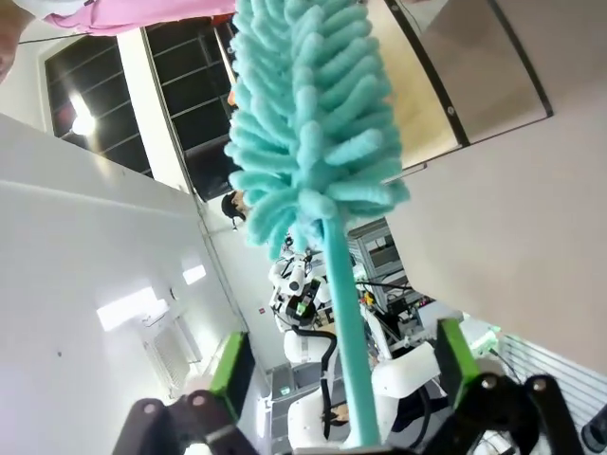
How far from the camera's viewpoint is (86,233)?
2452 mm

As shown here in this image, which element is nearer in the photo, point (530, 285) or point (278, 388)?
point (530, 285)

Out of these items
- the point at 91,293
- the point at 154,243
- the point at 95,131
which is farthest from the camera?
the point at 95,131

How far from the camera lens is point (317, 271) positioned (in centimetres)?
107.4

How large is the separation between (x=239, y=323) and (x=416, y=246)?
5546 mm

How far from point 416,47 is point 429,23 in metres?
0.235

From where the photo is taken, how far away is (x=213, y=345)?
173.37 inches

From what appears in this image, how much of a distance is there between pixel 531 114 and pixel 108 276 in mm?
2930

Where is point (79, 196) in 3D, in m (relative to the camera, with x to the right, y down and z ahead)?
(-1.812, -0.331, 2.486)

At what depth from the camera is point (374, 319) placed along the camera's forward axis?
2376mm

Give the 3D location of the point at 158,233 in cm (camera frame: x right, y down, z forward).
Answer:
(-169.7, -3.2, 405.2)

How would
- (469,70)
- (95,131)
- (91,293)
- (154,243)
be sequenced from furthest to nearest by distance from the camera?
(95,131)
(154,243)
(91,293)
(469,70)

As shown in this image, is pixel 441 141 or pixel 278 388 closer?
pixel 441 141

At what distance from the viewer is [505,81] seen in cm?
36.6

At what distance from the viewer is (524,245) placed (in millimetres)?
468

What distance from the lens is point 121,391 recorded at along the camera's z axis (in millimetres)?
2077

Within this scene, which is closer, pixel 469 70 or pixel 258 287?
pixel 469 70

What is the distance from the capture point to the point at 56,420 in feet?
4.375

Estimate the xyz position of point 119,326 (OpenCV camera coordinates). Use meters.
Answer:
(-1.404, 0.718, 2.434)

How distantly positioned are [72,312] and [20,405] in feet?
2.801

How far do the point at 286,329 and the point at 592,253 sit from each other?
917 mm

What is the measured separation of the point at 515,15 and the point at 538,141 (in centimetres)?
16.5

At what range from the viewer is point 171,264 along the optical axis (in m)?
4.109
